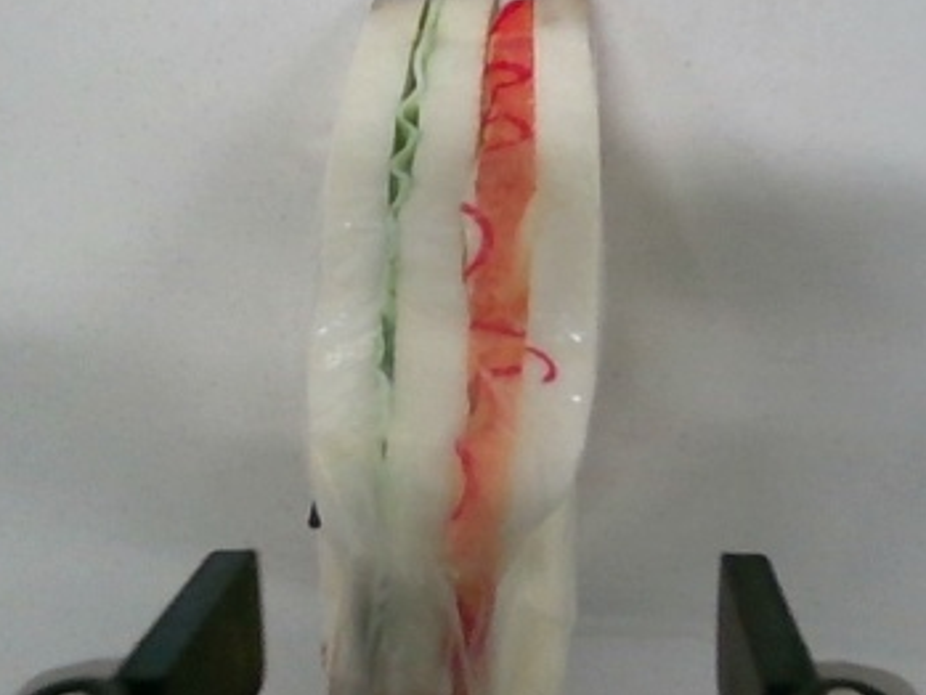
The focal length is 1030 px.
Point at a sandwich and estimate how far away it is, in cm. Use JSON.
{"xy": [452, 404], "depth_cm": 17.0}
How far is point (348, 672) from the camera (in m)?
0.176
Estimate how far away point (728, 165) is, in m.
0.229
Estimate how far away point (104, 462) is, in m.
0.248
